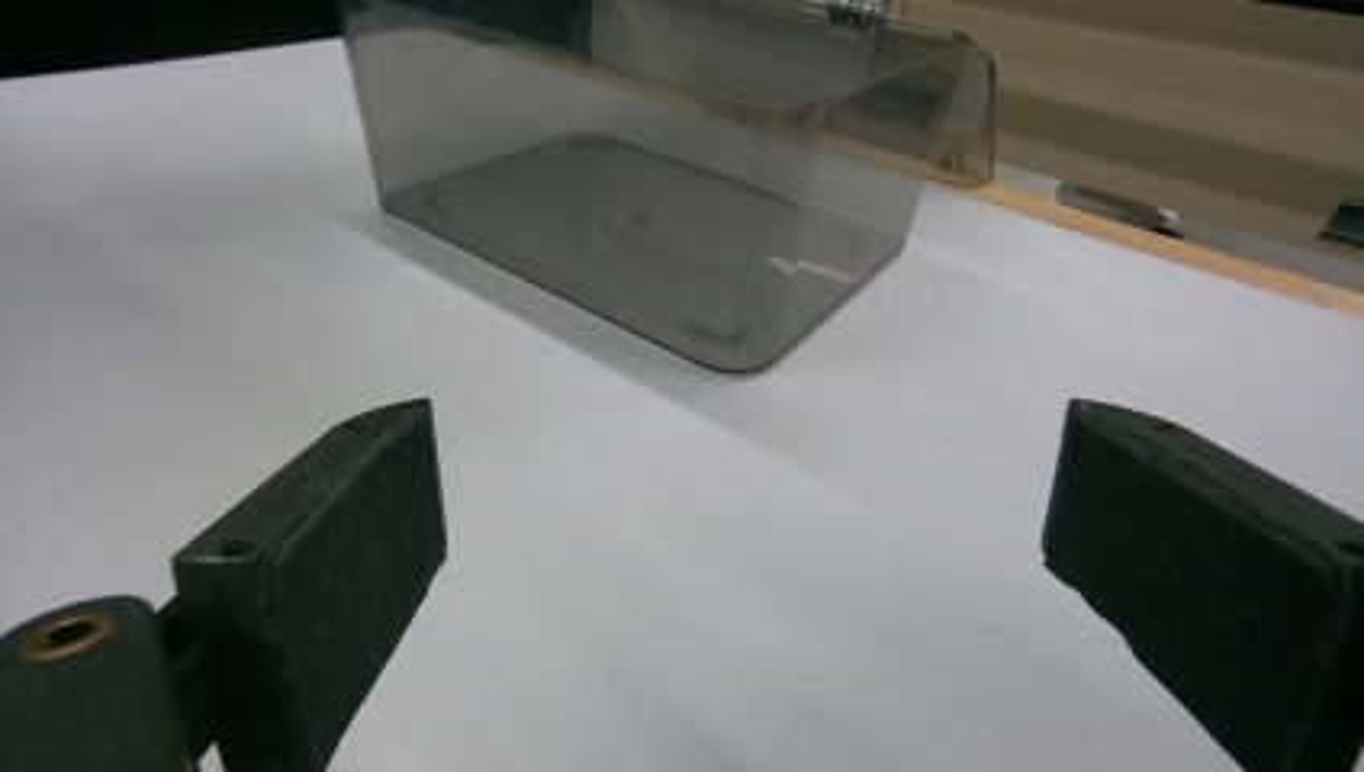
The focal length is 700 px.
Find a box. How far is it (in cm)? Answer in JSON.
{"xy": [670, 152], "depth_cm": 22.1}
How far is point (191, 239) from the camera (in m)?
0.306
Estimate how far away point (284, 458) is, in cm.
20.8
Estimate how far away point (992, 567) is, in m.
0.195
